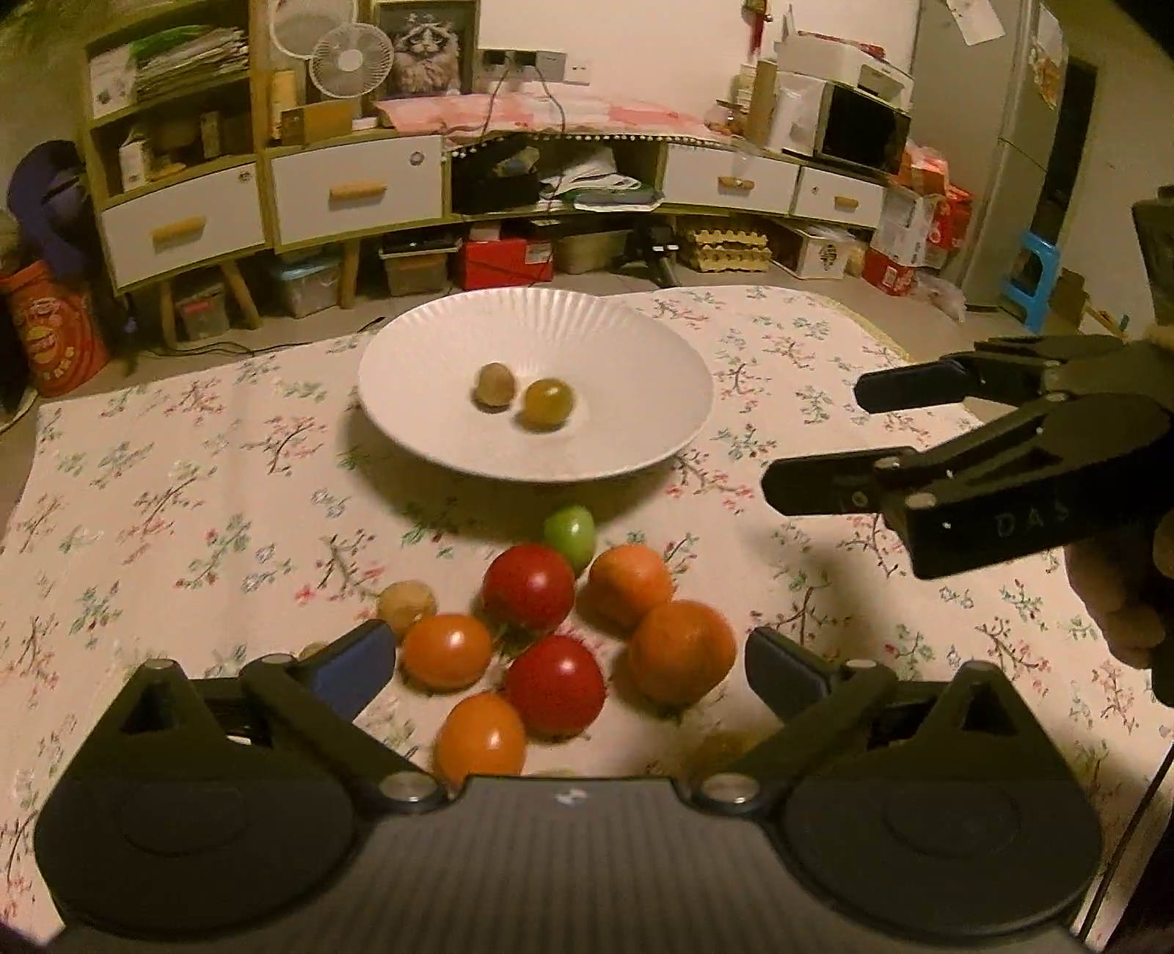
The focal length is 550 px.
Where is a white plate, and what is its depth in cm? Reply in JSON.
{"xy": [642, 389], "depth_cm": 34.1}
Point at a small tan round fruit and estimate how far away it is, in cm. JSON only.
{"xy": [409, 601], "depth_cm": 21.5}
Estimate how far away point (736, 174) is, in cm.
123.5
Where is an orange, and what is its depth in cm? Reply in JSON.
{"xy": [629, 577], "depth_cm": 22.3}
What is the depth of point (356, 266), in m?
1.084
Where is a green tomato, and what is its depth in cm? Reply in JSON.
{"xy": [569, 531], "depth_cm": 24.8}
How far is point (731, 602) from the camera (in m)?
0.249
